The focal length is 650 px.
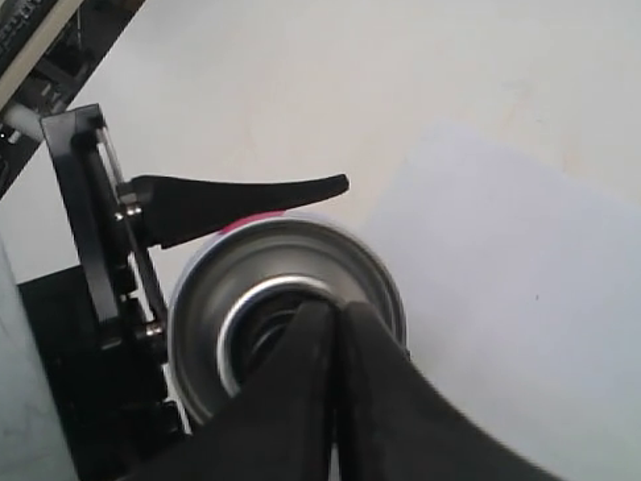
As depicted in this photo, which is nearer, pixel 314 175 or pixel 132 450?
pixel 132 450

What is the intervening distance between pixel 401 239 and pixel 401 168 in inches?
1.83

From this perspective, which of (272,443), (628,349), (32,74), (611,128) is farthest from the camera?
(32,74)

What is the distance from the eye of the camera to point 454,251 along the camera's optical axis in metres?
0.316

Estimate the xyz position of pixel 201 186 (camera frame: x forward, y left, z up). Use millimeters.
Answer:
(238, 44, 20)

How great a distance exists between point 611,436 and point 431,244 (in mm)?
123

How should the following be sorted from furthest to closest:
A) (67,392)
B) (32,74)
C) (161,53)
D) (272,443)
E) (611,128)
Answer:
(32,74), (161,53), (611,128), (67,392), (272,443)

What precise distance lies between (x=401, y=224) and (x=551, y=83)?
104 mm

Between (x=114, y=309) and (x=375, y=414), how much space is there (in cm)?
16.5

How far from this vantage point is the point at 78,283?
0.228 m

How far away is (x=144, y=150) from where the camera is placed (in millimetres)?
606

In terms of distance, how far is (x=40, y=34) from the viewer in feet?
4.089

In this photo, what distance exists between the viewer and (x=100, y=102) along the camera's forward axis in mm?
747

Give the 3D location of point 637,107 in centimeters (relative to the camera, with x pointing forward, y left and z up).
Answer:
(28.4, -14.0, 5.9)

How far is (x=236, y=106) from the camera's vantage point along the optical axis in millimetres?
525

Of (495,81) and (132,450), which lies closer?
(132,450)

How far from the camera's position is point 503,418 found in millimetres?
265

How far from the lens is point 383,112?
397 mm

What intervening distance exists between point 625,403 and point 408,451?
19.8 cm

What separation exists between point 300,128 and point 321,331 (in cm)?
35.9

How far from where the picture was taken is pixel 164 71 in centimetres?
65.8

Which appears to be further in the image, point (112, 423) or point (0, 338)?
point (112, 423)

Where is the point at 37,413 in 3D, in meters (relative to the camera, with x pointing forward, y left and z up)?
(0.170, 0.072, -0.044)
